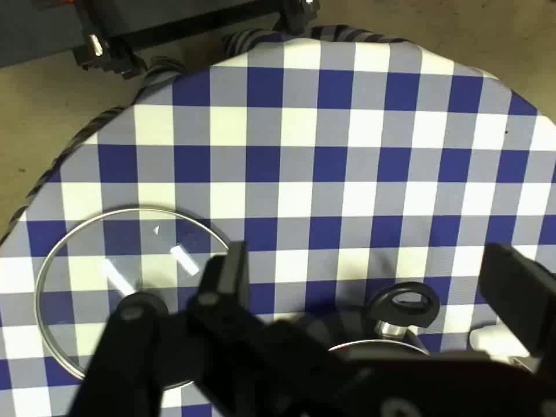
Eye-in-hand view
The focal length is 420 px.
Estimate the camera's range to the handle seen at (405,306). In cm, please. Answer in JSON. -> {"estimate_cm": 45.6}
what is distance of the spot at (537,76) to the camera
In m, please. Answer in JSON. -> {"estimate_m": 1.334}
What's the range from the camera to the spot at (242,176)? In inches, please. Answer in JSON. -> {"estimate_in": 19.6}
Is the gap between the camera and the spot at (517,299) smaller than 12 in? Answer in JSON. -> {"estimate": true}
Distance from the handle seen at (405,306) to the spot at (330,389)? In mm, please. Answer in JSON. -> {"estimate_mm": 405}
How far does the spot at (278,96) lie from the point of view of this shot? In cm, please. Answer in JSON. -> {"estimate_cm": 48.0}
